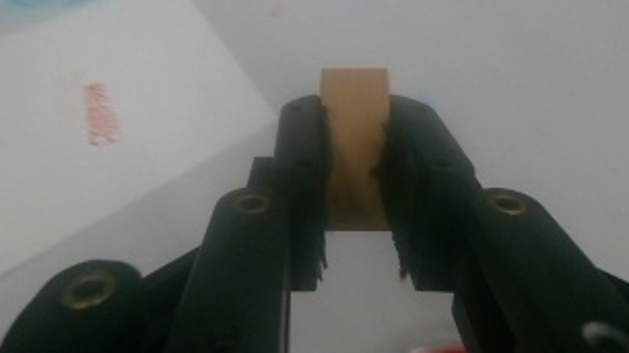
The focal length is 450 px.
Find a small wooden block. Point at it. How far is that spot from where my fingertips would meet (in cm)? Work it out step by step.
Where the fingertips would meet: pixel (352, 147), depth ~ 11.2 cm
Small wooden block: pixel (355, 131), depth ~ 10.2 cm
Ahead = object depth - fingertip depth = 10.2 - 11.2 = -1.0 cm
Right of the fingertips ~ 0.0 cm
Down from the fingertips ~ -0.4 cm
Straight-line distance = sqrt(ahead**2 + right**2 + down**2) = sqrt((-1.0)**2 + 0.0**2 + (-0.4)**2) = 1.1 cm
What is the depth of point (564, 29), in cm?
28.2
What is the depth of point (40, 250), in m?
0.18
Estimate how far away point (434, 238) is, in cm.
7.8
